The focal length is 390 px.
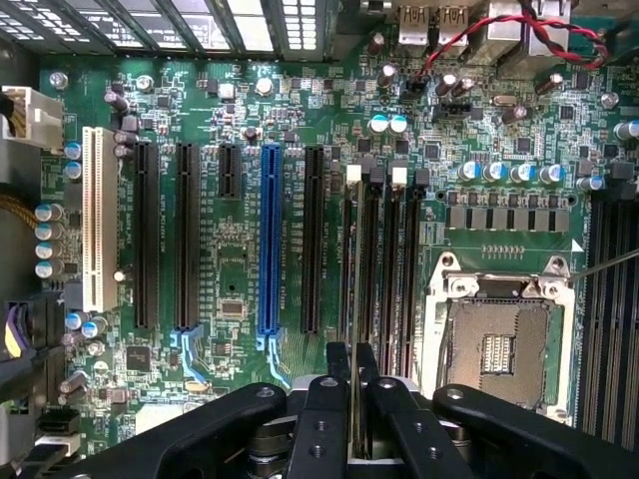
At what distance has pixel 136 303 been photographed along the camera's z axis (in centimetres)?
18.9

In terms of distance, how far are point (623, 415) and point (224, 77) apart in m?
0.266

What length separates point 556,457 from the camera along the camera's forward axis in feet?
0.259

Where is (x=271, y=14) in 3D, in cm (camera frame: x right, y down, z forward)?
(-1.8, -8.7, 14.8)

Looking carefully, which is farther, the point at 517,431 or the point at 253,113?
the point at 253,113

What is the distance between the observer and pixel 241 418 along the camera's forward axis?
0.305ft

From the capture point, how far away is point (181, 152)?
18.4 centimetres

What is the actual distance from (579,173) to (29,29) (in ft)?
0.859

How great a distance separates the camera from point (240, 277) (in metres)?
0.198

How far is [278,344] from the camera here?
0.652ft

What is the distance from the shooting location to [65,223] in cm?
19.3

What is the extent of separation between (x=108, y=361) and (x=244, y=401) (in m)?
0.136

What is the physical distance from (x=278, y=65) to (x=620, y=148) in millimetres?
176

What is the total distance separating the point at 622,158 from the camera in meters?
0.195

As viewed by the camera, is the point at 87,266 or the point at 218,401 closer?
the point at 218,401

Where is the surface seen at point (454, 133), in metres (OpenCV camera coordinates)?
(0.067, -0.055, 0.194)
